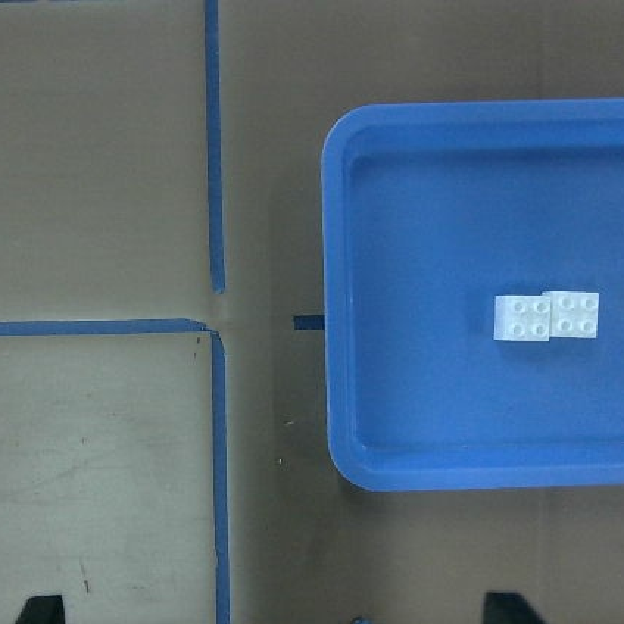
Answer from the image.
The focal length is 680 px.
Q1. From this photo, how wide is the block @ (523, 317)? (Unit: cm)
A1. Roughly 3.6 centimetres

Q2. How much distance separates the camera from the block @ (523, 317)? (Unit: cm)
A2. Roughly 48.1 centimetres

